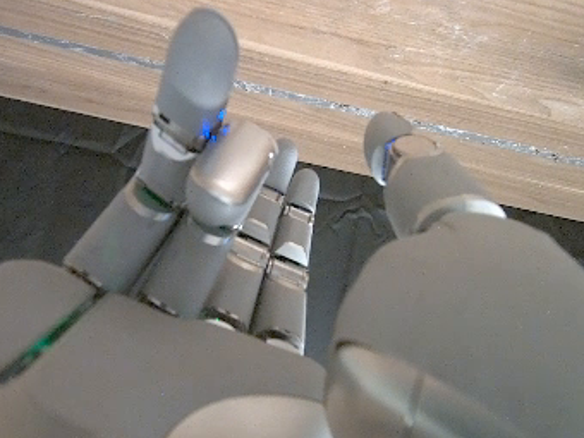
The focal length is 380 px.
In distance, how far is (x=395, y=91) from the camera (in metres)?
0.35

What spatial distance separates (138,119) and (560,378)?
585 millimetres

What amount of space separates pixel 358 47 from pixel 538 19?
106 mm

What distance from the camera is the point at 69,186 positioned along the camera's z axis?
1.864 feet

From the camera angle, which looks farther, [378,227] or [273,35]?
[378,227]

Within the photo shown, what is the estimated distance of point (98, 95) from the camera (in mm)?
471

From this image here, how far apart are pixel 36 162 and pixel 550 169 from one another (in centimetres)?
70.8

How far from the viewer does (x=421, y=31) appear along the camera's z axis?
0.26 metres

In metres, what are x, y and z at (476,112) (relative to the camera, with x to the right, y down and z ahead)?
(0.164, -0.089, 0.368)

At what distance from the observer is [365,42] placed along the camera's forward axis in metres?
0.28

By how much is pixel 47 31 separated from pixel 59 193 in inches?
11.94

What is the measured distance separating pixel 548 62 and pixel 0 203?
681 mm

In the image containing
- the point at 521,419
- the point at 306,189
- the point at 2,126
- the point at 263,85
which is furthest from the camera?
the point at 2,126

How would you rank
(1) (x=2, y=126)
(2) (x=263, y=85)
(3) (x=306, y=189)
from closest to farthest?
(3) (x=306, y=189)
(2) (x=263, y=85)
(1) (x=2, y=126)

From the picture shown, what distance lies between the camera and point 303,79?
13.73 inches

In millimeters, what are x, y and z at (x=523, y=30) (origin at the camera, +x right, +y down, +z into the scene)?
(135, -103, 245)

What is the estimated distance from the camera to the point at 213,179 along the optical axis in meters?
0.09

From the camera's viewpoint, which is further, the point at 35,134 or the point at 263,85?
the point at 35,134

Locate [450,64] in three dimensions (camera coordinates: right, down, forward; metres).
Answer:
(0.113, -0.103, 0.294)

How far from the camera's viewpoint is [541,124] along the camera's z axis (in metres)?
0.38

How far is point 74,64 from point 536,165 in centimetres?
53.7

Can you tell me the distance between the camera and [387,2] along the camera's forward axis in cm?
23.6

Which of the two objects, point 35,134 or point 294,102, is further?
point 35,134
